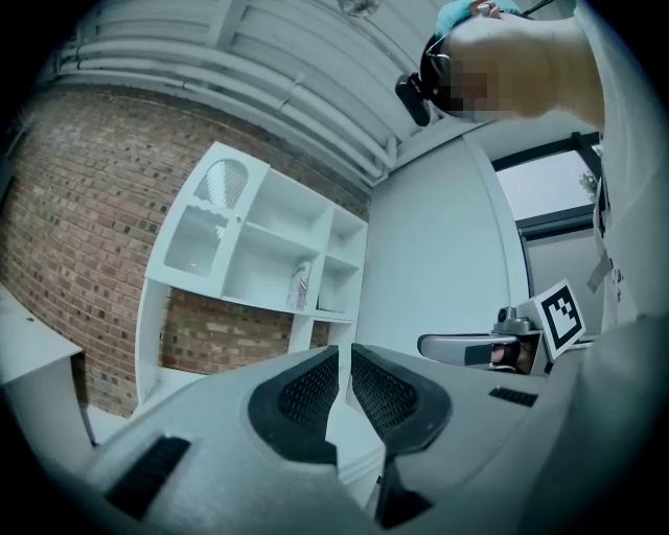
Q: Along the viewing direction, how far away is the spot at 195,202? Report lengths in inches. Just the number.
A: 18.1
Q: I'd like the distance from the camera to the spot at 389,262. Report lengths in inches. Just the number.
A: 48.3
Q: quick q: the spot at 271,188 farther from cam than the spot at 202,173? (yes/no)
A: yes
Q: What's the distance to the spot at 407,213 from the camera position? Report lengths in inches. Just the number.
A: 47.8
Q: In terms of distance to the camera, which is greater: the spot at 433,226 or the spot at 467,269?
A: spot at 433,226
